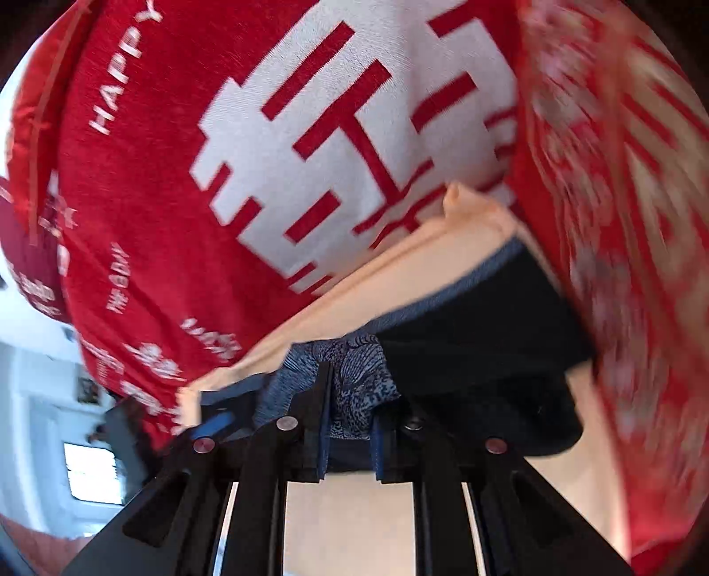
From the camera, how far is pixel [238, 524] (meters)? 0.043
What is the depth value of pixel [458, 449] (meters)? 0.067
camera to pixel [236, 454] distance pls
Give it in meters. 0.068
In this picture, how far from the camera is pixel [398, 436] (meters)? 0.077
